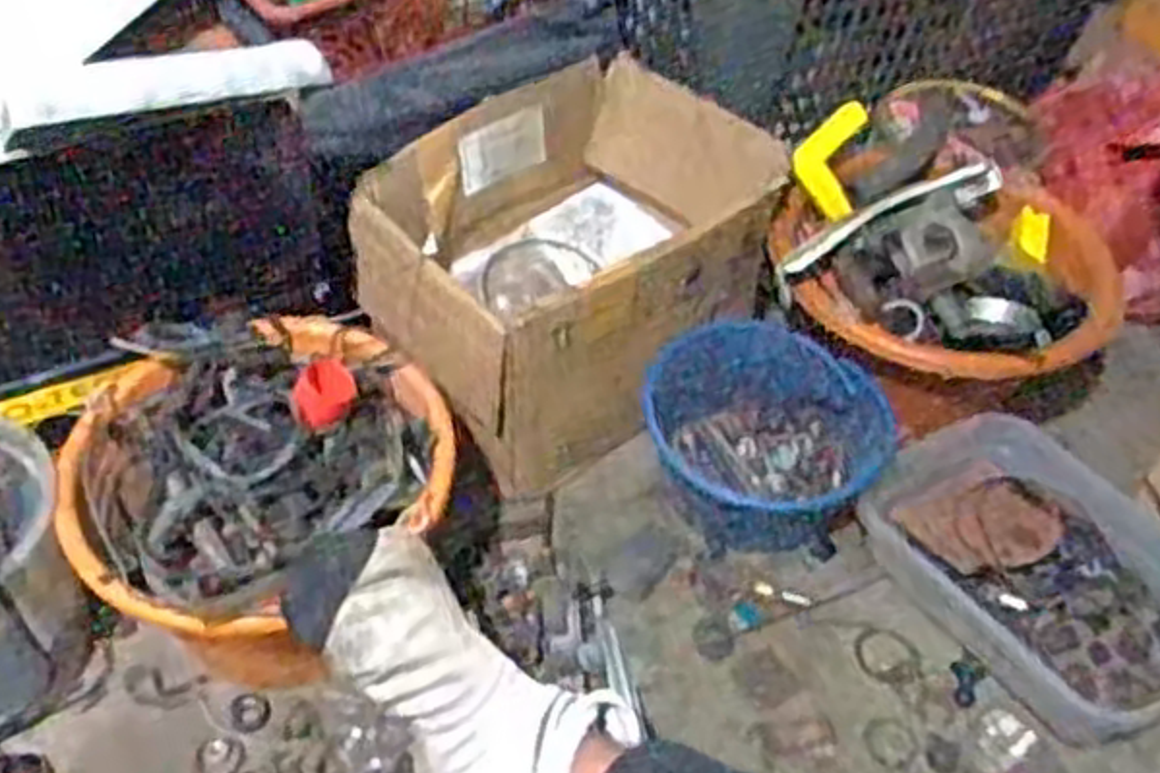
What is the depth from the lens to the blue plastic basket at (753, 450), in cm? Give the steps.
Edge pixels: (645, 428), (898, 428)
Real size parallel to the image plane ≈ 19.9 cm
Size in pixels = 898 - 645 = 253 px
Focal length ≈ 1200 px
Distance from the camera = focal length × real size / size in pixels = 1200 × 19.9 / 253 = 94.4 cm
